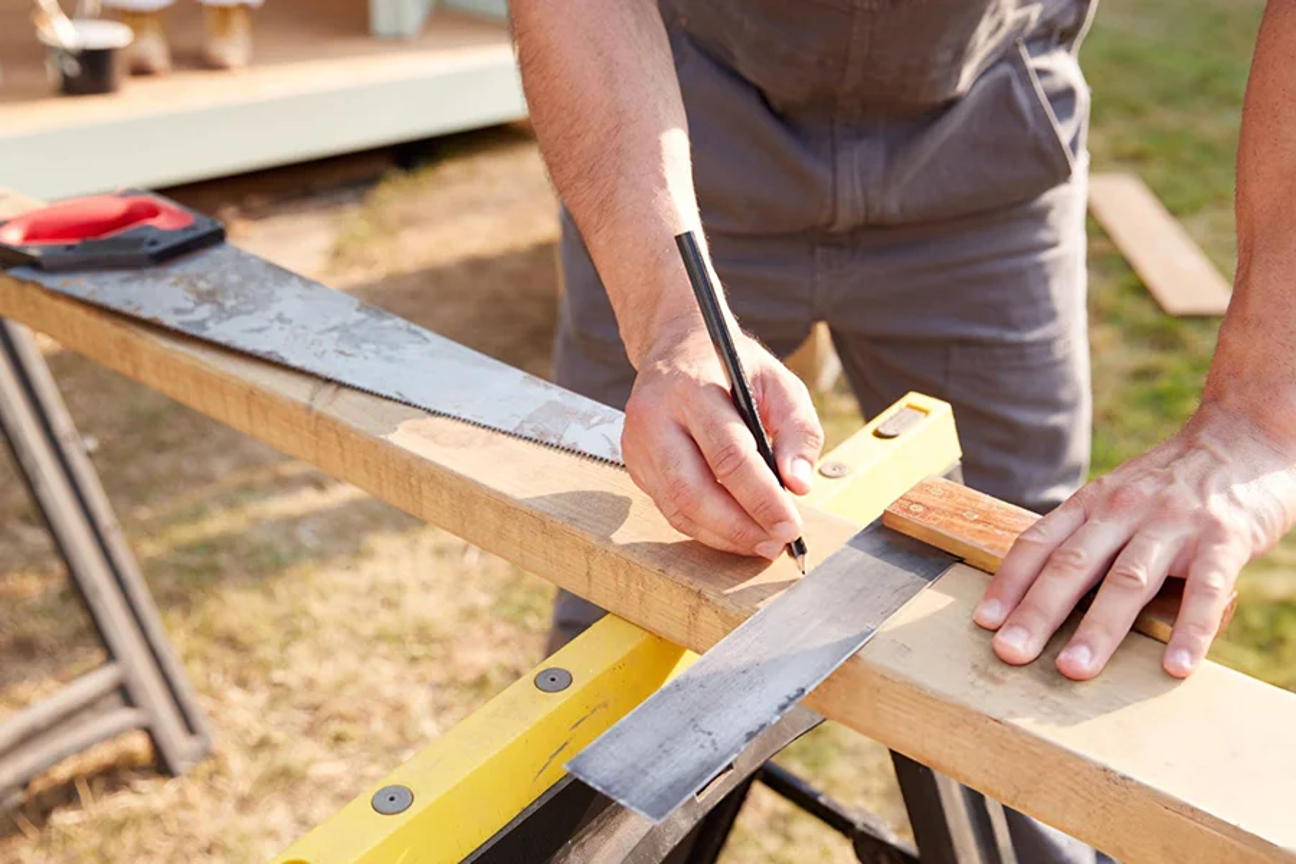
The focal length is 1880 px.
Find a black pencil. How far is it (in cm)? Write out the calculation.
Position in the image: (730, 360)
Endpoints: (681, 234), (802, 570)
Size in the image = √((802 - 681)² + (570 - 234)²) = 357 px
Real size ≈ 15.9 cm
Distance from the camera = focal length · real size / size in the image = 1880 · 15.9 / 357 = 83.7 cm
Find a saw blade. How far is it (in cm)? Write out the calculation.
Position in the image: (342, 343)
Endpoints: (13, 270), (618, 434)
Size in the image = √((618 - 13)² + (434 - 270)²) = 627 px
Real size ≈ 34.1 cm
Distance from the camera = focal length · real size / size in the image = 1880 · 34.1 / 627 = 102.2 cm
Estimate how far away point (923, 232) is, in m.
1.184
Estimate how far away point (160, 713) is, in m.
1.570
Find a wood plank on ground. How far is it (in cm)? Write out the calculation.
Position in the image: (1157, 246)
Endpoints: (1093, 174), (1217, 314)
Size in the image = √((1217 - 1093)² + (314 - 174)²) = 187 px
Real size ≈ 26.3 cm
Distance from the camera = focal length · real size / size in the image = 1880 · 26.3 / 187 = 264.4 cm
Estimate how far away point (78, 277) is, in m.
1.090
